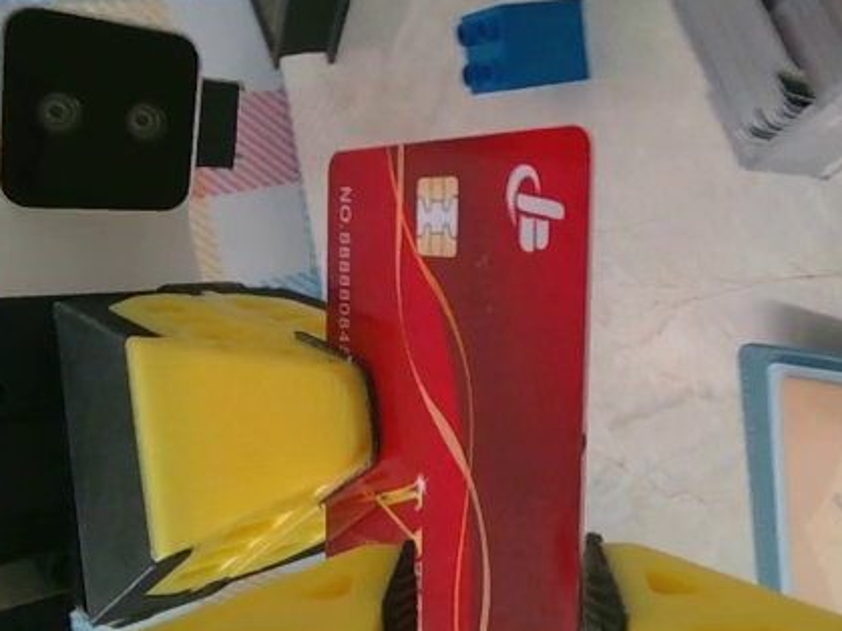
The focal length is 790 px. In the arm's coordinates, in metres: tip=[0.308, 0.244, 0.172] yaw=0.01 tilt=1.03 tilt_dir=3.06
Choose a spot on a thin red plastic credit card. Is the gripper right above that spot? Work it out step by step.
Thin red plastic credit card: at (465, 324)
Spot straight below the gripper: (542, 564)
Gap right in the picture: about -0.021 m
Gap up in the picture: about 0.024 m
Picture right, in the arm's axes = (cos(yaw), sin(yaw)) = (cos(0.01), sin(0.01)) = (1.000, 0.010)
Picture up, in the arm's axes = (-sin(yaw), cos(yaw)) = (-0.010, 1.000)
Move = gap right * picture right + gap up * picture up = -0.021 * (1.000, 0.010) + 0.024 * (-0.010, 1.000) = (-0.021, 0.024) m
Target = tip + move = (0.308, 0.244) + (-0.021, 0.024) = (0.287, 0.268) m
Distance to move = sqrt((-0.021)^2 + 0.024^2) = 0.032 m
Lined up (within 0.02 m)? 0.032 >= 0.02, so no
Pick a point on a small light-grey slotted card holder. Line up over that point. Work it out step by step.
Small light-grey slotted card holder: at (796, 23)
Spot straight below the gripper: (542, 564)
Gap right in the picture: about -0.053 m (as if seen from straight overhead; perspective puts the point's pixel right of the landing spot)
Gap up in the picture: about 0.057 m
Picture right, in the arm's axes = (cos(yaw), sin(yaw)) = (cos(0.01), sin(0.01)) = (1.000, 0.010)
Picture up, in the arm's axes = (-sin(yaw), cos(yaw)) = (-0.010, 1.000)
Move = gap right * picture right + gap up * picture up = -0.053 * (1.000, 0.010) + 0.057 * (-0.010, 1.000) = (-0.054, 0.056) m
Target = tip + move = (0.308, 0.244) + (-0.054, 0.056) = (0.254, 0.300) m
Distance to move = sqrt((-0.054)^2 + 0.056^2) = 0.078 m
Already lined up (within 0.02 m)? 0.078 >= 0.02, so no
